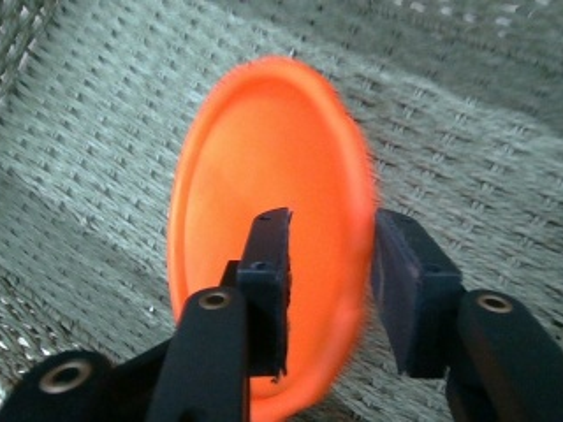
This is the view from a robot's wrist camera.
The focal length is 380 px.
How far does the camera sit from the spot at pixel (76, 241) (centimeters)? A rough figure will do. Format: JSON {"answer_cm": 25}
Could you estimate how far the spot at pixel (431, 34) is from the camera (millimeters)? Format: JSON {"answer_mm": 197}
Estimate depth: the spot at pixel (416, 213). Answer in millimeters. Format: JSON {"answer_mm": 190}
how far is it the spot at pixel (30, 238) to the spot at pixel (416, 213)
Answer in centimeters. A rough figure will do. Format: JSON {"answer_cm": 25}
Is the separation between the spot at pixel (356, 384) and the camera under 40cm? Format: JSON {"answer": true}
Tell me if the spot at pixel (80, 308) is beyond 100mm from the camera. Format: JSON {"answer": true}
